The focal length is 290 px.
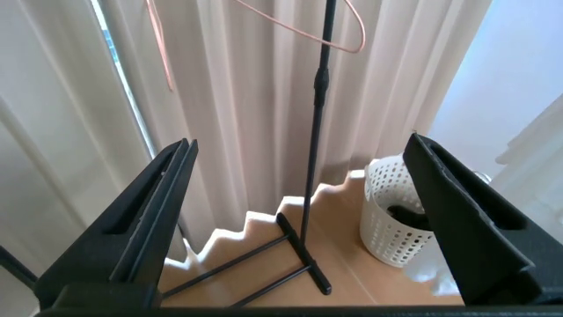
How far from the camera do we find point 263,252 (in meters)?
1.249

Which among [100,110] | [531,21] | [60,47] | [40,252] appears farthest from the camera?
[531,21]

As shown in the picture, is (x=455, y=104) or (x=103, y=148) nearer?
(x=103, y=148)

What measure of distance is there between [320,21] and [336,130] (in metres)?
0.506

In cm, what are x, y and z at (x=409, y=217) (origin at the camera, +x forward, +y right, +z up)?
(132.2, 60.3, -27.0)

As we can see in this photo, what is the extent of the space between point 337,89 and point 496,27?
0.735m

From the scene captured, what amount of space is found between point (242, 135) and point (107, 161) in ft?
1.399

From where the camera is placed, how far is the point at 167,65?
2.340ft

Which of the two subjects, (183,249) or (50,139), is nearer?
(50,139)

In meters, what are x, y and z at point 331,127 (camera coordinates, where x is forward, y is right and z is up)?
(1.237, 0.225, 0.134)

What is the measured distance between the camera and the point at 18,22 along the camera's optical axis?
53.0 centimetres

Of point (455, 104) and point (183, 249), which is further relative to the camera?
point (455, 104)

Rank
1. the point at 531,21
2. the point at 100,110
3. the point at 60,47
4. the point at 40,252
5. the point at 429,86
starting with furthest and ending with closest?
the point at 429,86 > the point at 531,21 > the point at 40,252 > the point at 100,110 > the point at 60,47

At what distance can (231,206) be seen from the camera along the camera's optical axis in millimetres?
1141

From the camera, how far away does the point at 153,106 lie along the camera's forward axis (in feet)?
2.342

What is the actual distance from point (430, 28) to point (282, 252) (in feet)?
3.553

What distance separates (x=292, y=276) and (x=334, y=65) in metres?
0.821

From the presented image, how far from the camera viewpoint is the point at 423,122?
1.548 metres

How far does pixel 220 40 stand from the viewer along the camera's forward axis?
0.736 m

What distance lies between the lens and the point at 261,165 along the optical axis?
1.131 metres

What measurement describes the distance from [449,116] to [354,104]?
666 mm

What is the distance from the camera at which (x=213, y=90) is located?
0.777 m

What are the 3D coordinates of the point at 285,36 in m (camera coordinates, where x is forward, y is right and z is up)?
(0.786, 0.019, 0.332)
